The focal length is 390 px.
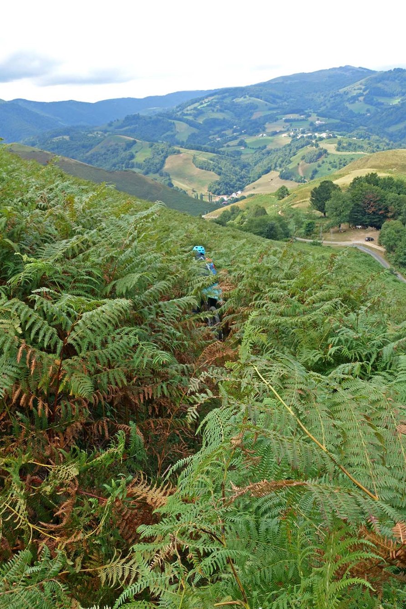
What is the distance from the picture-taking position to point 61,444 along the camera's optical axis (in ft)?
10.3

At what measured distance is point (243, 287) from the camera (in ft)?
22.7

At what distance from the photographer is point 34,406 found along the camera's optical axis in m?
3.37

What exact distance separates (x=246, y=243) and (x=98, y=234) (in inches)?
370

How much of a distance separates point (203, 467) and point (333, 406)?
1053 millimetres

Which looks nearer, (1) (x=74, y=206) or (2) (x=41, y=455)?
(2) (x=41, y=455)

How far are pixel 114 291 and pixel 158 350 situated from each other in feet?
3.63

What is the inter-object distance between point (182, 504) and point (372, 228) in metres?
87.3

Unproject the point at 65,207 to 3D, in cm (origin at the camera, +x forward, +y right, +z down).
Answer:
(558, -196, -138)

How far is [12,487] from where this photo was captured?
2.73m

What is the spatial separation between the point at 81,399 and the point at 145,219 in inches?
150

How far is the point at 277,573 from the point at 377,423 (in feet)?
3.15

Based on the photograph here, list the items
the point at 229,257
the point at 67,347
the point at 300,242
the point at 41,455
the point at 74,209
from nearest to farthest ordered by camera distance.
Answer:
the point at 41,455
the point at 67,347
the point at 74,209
the point at 229,257
the point at 300,242

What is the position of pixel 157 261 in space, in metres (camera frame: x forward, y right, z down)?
(5.08, -0.59, -0.55)

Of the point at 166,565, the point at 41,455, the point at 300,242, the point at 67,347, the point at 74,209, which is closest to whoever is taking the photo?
the point at 166,565

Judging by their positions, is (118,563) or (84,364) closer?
(118,563)

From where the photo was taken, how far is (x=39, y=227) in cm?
456

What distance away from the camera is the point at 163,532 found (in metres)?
2.22

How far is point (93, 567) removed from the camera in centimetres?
239

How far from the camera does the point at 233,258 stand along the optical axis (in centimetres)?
1004

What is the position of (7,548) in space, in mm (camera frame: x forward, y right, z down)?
(2445, -1239, 1546)

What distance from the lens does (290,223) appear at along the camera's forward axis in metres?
73.0

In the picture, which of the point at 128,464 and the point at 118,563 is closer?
the point at 118,563
